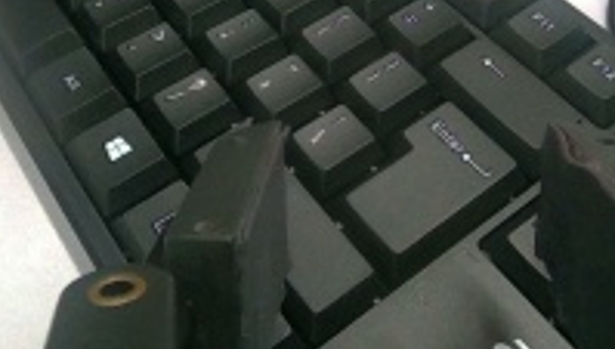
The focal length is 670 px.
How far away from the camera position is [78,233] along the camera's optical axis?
145 mm

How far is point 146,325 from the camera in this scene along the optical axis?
0.218 feet

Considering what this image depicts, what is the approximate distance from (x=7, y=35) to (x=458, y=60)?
0.11 meters

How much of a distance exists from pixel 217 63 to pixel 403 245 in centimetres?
6.4

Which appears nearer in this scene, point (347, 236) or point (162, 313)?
point (162, 313)

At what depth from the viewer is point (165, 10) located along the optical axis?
0.573ft

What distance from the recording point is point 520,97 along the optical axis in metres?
0.15

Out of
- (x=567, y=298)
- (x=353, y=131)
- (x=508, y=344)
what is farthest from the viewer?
(x=353, y=131)

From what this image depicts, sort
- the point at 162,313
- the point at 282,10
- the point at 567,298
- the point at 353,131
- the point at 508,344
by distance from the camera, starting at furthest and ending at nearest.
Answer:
the point at 282,10, the point at 353,131, the point at 508,344, the point at 567,298, the point at 162,313

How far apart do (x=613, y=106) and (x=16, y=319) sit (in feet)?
0.45

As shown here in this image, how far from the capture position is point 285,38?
16.6 centimetres

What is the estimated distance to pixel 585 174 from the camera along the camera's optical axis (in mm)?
83

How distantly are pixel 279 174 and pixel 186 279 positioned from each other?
0.080ft

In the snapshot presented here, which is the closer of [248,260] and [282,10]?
[248,260]

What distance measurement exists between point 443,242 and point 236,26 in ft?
0.24

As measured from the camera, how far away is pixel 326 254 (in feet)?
0.43

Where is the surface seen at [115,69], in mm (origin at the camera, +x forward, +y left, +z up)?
(164, 46, 25)

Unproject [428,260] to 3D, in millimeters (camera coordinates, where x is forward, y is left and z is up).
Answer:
(132, -24, -17)

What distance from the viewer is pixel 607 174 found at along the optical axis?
0.08 meters

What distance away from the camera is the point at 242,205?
7.9 cm

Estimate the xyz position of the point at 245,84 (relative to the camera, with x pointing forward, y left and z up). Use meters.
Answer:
(0.154, 0.014, 0.021)

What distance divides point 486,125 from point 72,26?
0.341ft

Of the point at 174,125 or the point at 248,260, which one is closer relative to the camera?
the point at 248,260
